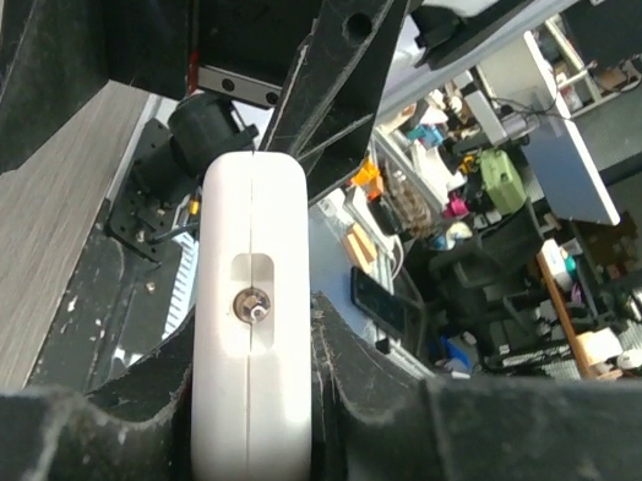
If I'm looking through this camera, how far away is the big white remote located at (251, 298)?

7 centimetres

Say the depth of point (593, 278).

297 centimetres

How far back from the lens is point (178, 419)?

8 centimetres

What depth would a depth sensor at the camera report for point (219, 350)?

7 centimetres

What is the depth value of point (121, 465)?

5 centimetres

Quick one: point (48, 342) nearer the lens than point (343, 39)?

No

From this vantage point, how far off is point (65, 288)?

44 centimetres

Using depth, how far is point (593, 278) from the big white remote located at (251, 298)?

326 centimetres

